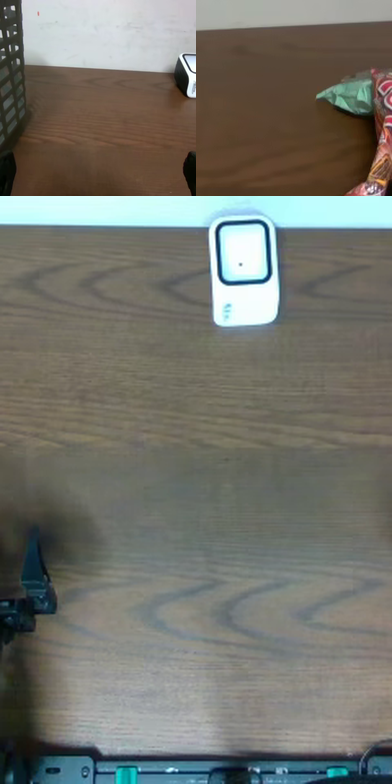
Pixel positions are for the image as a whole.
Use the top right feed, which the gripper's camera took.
Could you tell me how far apart the point at x=365, y=173 and the red wrapper near x=381, y=156 really are? In cm, please. Answer in a sentence.
Answer:
Measured in 3D, the distance from the point at x=365, y=173 to the red wrapper near x=381, y=156 is 3.2 cm.
What is the depth value of the red wrapper near x=381, y=156? In cm, please. Answer in a sentence.
Answer:
The distance between the lens and the red wrapper near x=381, y=156 is 33.5 cm.
is the point at x=224, y=109 further away than 20 cm from cam
Yes or no?
Answer:
yes
